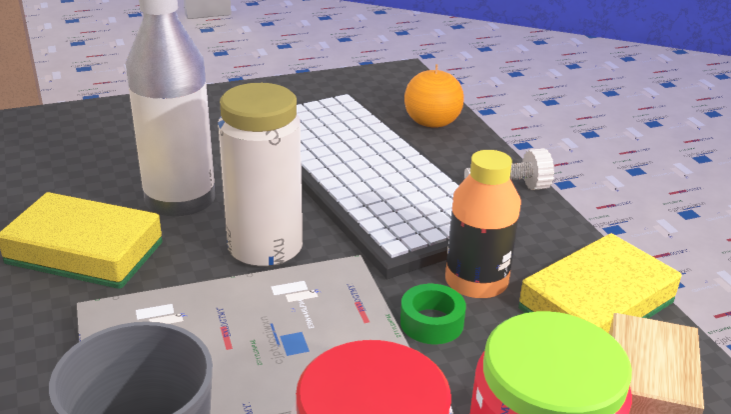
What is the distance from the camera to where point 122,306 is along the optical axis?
632mm

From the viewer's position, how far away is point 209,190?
2.512 feet

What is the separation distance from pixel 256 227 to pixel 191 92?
12.9cm

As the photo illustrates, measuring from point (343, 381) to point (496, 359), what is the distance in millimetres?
100

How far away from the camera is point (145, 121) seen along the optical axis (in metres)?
0.710

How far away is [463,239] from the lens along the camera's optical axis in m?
0.648

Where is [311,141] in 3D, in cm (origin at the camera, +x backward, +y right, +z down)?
(-84.5, -5.4, -6.5)

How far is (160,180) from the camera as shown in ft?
2.420

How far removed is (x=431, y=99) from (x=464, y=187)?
0.255m

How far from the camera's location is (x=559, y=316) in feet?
1.641

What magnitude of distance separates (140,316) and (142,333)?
164mm

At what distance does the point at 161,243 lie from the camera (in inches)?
28.40

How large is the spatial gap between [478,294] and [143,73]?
32.2 cm

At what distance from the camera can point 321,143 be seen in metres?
0.842

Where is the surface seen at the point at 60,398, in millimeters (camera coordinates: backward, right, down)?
(-428, -154, 97)

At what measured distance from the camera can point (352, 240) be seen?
2.384 ft

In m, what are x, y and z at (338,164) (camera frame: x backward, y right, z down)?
(-0.812, -0.026, -0.041)

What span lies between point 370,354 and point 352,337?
0.595 ft
